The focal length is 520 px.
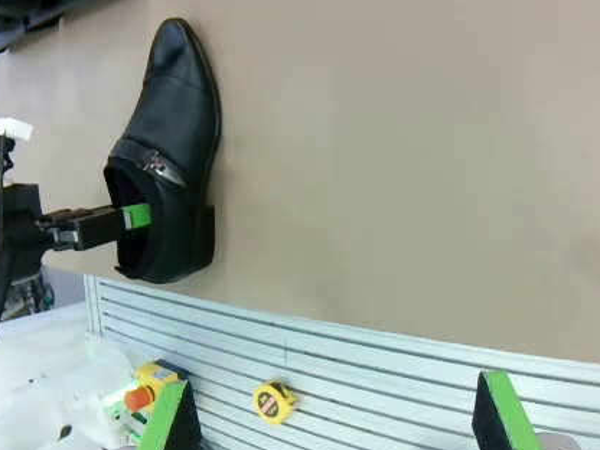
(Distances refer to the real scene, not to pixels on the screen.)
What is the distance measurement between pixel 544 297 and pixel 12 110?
2.948 feet

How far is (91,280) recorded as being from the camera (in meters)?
0.996

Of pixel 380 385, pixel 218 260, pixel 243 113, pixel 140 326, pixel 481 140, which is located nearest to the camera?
pixel 481 140

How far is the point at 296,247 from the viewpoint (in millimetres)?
491

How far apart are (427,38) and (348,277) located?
215 mm

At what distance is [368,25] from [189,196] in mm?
236

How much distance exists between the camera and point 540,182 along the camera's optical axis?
34.9cm

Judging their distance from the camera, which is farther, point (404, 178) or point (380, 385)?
point (380, 385)

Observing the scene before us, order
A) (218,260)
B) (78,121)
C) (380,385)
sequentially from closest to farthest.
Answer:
(218,260) → (380,385) → (78,121)

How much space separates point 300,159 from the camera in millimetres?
474

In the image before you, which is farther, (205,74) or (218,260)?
(218,260)

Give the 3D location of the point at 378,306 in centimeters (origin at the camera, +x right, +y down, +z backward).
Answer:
(6.8, 7.0, -44.5)

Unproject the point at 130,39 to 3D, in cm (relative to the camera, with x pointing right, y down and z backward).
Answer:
(-21.3, -23.1, -60.5)

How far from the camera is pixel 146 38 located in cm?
58.7

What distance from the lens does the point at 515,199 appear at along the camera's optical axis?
36.2cm

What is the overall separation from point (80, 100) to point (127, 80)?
0.124 meters

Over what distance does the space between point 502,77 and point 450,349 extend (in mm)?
320

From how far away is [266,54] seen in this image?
481 millimetres

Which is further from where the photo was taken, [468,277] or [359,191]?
[359,191]

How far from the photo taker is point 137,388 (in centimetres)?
80.7

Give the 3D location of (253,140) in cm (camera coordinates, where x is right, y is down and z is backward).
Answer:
(-4.6, -8.2, -50.6)

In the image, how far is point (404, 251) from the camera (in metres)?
0.424

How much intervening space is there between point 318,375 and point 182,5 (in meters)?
0.491
